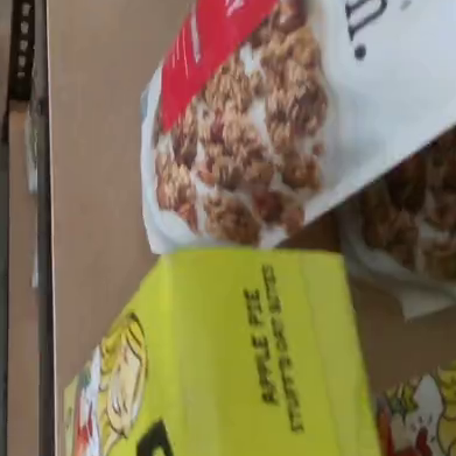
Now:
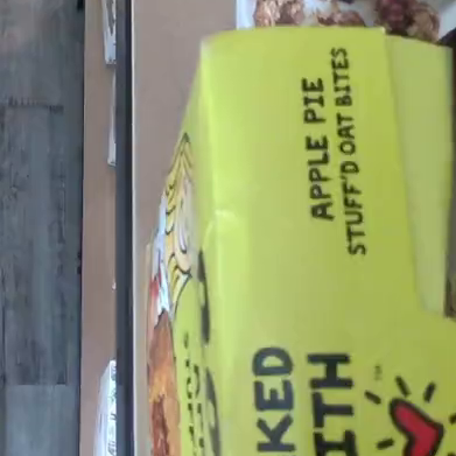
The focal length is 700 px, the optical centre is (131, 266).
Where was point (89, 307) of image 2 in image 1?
[14, 432]
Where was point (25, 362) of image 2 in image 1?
out of view
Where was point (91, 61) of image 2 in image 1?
[16, 190]
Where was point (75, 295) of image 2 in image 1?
[0, 420]
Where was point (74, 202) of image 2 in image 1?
out of view
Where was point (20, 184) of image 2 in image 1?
out of view
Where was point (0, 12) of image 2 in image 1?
out of view
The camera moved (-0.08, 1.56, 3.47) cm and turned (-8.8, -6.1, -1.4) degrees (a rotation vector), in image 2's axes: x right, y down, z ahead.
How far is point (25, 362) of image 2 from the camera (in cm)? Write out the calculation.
In image 1: out of view, so can't triangulate
Depth by eye ≈ 98.2 cm
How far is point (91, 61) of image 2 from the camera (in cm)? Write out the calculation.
In image 1: (16, 190)
Lens distortion: small
With the camera's turn undone = (16, 190) rotated by (8.8, 6.1, 1.4) degrees = (93, 78)
Parallax in y = 78 - 61 = 17 px
Pixels from centre = 78 - 266 = -188 px
Depth = (focal length * move down - pixels from centre * move ahead) / parallax = (700 * 1.56 - (-188) * 3.47) / 17 = (1092 - (-652.36)) / 17 = 1744.36 / 17 = 102.6 cm
